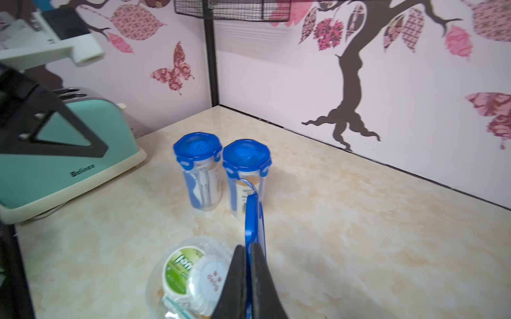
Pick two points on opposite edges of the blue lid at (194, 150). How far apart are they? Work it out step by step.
Real span ≈ 8.2 cm
Edge pixels: (176, 156), (219, 142)
Span in the image = √((219 - 176)² + (156 - 142)²) = 45 px
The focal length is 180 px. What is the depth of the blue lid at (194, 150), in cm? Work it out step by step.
Distance from the camera = focal length · real span / span in the image = 180 · 8.2 / 45 = 32.8 cm
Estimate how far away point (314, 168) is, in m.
0.523
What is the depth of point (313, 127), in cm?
67.2
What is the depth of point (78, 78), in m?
0.501
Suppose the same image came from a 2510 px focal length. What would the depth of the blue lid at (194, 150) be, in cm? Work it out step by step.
Distance from the camera = focal length · real span / span in the image = 2510 · 8.2 / 45 = 457.4 cm
